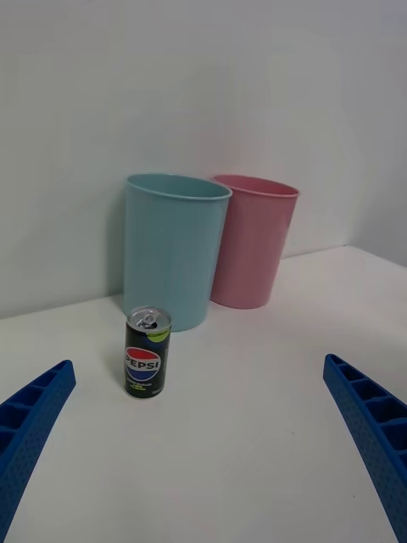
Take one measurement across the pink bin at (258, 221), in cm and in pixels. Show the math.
True size ≈ 26.3 cm
Edge pixels: (254, 307), (256, 177)
Apparent size = √((256 − 254)² + (307 − 177)²) = 130 px
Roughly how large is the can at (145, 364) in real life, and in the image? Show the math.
True size ≈ 11.1 cm
Edge pixels: (144, 398), (149, 307)
Apparent size = √((149 − 144)² + (398 − 307)²) = 91 px
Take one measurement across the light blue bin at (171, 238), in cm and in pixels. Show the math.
True size ≈ 14.1 cm
Edge pixels: (124, 241), (215, 260)
Apparent size = √((215 − 124)² + (260 − 241)²) = 93 px
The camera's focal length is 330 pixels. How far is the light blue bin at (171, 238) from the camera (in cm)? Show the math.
Distance from the camera = focal length × true size ÷ apparent size = 330 × 14.1 ÷ 93 = 50.0 cm
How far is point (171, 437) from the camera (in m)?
0.358
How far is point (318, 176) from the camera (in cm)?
82.6
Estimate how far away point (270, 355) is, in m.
0.515
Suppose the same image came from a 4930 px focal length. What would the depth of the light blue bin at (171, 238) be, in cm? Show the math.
Distance from the camera = focal length × true size ÷ apparent size = 4930 × 14.1 ÷ 93 = 747.5 cm
